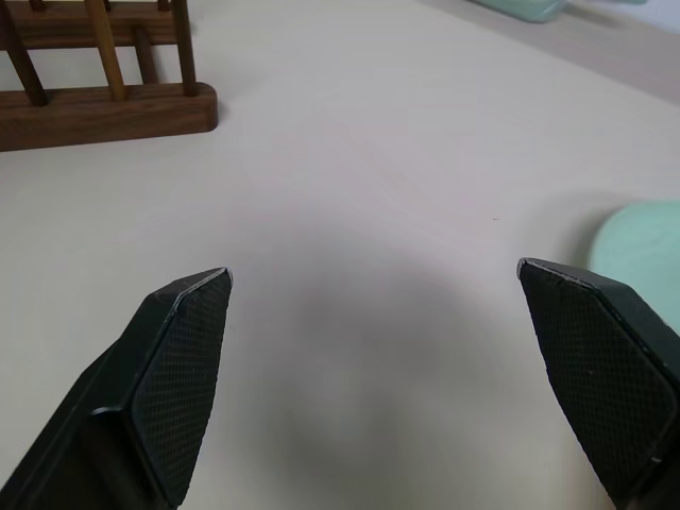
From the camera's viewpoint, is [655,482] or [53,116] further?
[53,116]

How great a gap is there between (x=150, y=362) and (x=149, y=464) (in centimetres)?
1.4

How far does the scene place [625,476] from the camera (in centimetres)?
6.5

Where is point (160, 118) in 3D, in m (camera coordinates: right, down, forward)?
(-0.097, -0.076, 0.232)

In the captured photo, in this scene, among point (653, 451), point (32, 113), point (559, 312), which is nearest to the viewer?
point (653, 451)

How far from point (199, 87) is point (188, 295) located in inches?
7.85

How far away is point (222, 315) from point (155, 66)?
0.25m

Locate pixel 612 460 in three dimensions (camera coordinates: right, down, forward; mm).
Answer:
(45, 33, 67)

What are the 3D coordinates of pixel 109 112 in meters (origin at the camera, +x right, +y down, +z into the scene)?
(-0.120, -0.076, 0.222)

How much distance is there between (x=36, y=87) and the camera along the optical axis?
206 millimetres

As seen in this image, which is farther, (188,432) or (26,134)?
(26,134)

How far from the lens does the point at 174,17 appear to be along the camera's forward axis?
202 millimetres

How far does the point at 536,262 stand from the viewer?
0.317ft

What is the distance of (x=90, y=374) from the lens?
0.06m

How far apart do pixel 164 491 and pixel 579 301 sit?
0.08 metres

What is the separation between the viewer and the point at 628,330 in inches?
2.56

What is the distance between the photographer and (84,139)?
0.747ft

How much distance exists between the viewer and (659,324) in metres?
0.07

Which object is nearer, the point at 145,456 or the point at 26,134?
the point at 145,456

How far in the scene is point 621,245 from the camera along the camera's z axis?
20.8cm

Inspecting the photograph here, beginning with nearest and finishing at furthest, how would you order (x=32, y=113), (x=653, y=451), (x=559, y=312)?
1. (x=653, y=451)
2. (x=559, y=312)
3. (x=32, y=113)

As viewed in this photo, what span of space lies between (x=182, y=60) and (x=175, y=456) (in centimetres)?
20.9

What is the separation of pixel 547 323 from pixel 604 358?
20 millimetres
